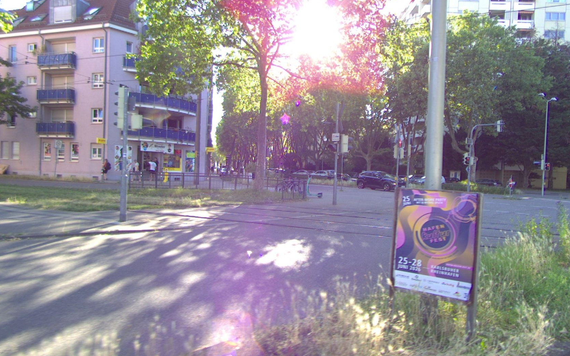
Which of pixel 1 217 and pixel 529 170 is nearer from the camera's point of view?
pixel 1 217

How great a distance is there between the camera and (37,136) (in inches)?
1120

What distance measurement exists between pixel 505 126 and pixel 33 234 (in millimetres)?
51842

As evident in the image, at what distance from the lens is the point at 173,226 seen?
7.96m

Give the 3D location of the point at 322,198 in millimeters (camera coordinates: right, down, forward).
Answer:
(1874, 971, 16757)

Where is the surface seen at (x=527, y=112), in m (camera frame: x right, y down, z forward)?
(29.99, -7.82, 42.21)

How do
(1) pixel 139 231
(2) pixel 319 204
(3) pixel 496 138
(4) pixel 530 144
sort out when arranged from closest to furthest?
(1) pixel 139 231 → (2) pixel 319 204 → (4) pixel 530 144 → (3) pixel 496 138

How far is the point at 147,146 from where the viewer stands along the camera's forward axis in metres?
28.6

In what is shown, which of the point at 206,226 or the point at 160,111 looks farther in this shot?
the point at 160,111

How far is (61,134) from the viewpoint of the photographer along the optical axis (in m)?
27.2

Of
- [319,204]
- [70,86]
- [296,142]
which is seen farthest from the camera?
[296,142]

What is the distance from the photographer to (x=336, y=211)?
12.2 m

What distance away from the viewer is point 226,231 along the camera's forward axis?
7.69m

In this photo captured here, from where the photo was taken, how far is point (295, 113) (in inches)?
860

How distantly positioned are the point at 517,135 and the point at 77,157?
49.7 meters

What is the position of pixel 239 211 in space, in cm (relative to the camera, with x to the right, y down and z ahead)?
(-149, 107, 1088)

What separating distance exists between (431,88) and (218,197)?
12.9m

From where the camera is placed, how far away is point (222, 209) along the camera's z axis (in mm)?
11618

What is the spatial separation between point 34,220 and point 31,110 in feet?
89.8

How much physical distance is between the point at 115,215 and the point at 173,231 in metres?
2.66

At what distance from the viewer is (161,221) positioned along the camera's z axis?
27.5 ft

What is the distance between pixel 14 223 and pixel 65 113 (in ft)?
83.7

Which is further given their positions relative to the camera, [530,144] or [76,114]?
[530,144]
